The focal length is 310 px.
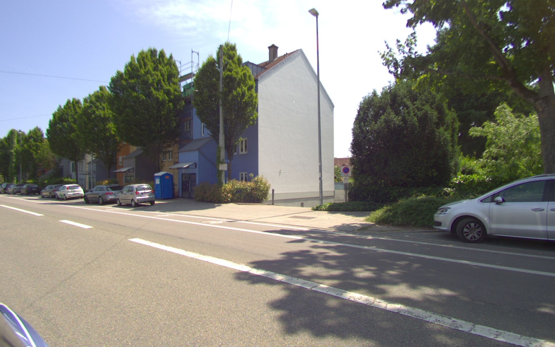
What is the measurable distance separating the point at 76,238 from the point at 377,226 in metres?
9.19

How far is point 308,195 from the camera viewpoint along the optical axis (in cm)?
2890

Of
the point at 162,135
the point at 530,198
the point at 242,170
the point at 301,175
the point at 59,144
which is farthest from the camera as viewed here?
the point at 59,144

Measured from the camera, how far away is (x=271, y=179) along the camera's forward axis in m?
24.9

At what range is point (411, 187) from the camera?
16.8 meters

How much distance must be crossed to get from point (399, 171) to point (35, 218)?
1639 cm

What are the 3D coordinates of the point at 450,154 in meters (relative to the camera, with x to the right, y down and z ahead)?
(8.12, -0.89, 14.73)

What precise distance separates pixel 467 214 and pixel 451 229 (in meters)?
0.54

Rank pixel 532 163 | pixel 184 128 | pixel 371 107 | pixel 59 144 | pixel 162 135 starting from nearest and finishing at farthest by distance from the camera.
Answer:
pixel 532 163
pixel 371 107
pixel 184 128
pixel 162 135
pixel 59 144

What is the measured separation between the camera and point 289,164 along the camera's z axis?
87.6ft

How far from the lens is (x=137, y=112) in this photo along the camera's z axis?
25690 millimetres

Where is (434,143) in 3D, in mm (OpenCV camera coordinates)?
(7306, -1356, 14531)

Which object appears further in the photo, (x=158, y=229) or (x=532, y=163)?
(x=532, y=163)

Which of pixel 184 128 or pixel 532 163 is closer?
pixel 532 163

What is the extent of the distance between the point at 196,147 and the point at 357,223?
57.8ft

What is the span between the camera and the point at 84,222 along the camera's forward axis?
1118cm

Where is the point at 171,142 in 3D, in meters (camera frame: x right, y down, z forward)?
(-11.23, -3.21, 31.93)

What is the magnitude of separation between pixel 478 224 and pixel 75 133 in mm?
46158

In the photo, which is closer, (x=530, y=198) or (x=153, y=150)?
(x=530, y=198)

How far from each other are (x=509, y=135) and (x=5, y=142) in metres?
78.8

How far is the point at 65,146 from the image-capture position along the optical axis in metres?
40.3

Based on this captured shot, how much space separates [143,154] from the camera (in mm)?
32476

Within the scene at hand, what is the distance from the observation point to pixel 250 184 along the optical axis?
2216 cm
